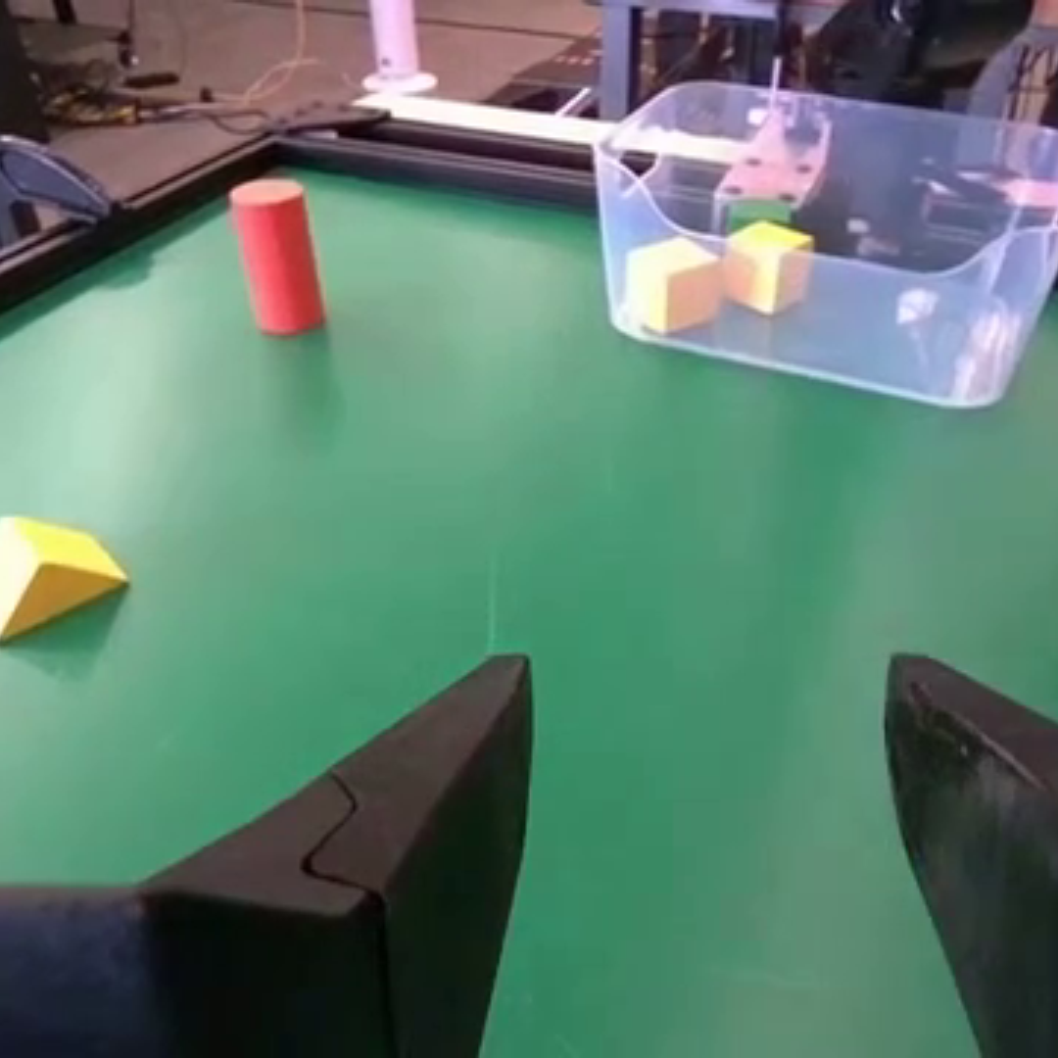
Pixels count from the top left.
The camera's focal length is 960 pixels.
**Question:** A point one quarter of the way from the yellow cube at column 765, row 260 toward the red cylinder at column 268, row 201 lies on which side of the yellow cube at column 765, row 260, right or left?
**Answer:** left

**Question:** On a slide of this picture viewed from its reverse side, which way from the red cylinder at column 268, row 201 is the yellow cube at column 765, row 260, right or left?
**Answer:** left

